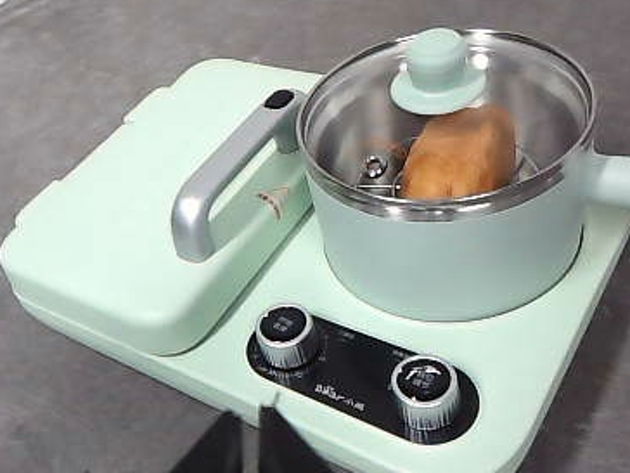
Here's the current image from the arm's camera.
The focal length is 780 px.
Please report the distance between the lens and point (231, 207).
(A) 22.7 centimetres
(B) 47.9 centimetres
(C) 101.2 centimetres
B
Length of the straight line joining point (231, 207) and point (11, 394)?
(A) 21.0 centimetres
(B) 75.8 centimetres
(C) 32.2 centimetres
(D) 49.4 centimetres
A
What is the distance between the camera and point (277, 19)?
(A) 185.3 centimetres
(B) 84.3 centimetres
B
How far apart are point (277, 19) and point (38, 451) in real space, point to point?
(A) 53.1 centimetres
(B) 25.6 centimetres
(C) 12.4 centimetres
A
